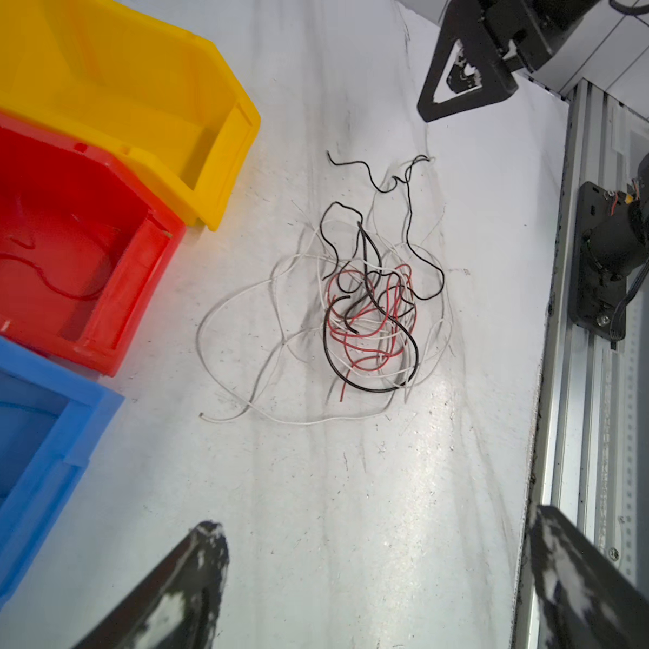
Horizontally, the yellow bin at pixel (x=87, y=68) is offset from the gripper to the left.
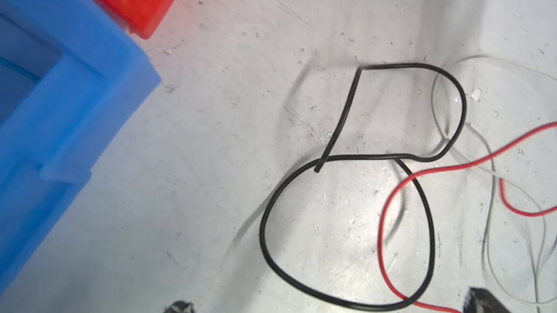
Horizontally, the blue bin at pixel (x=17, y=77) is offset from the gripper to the left.
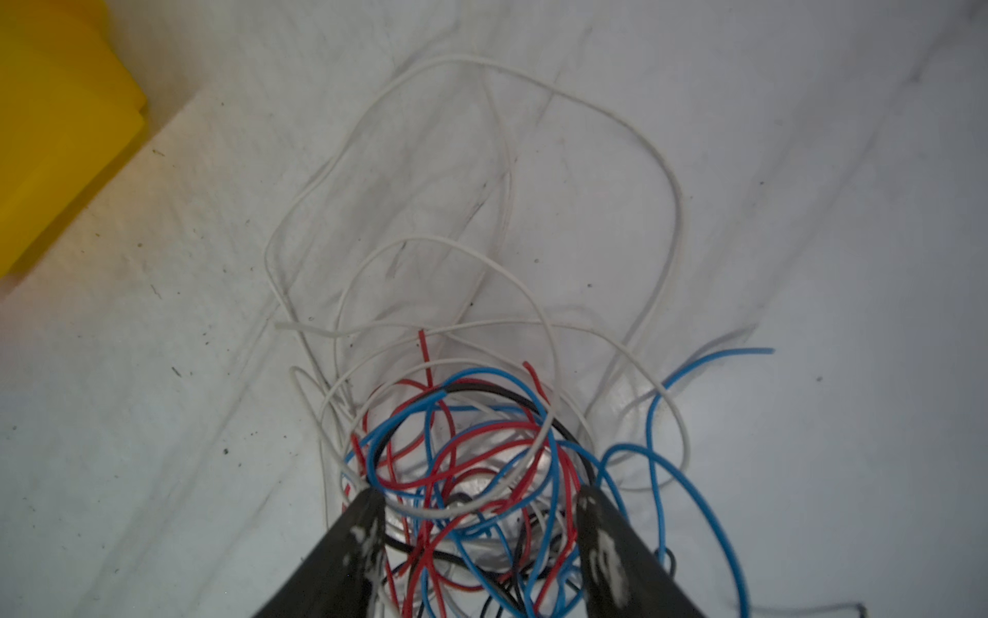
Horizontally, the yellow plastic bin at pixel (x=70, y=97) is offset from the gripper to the left.
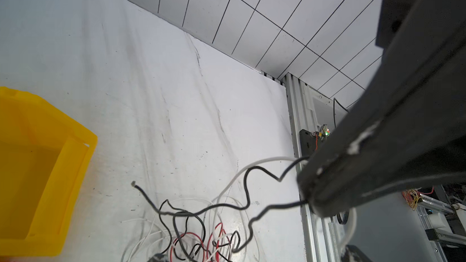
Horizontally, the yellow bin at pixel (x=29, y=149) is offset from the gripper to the left.
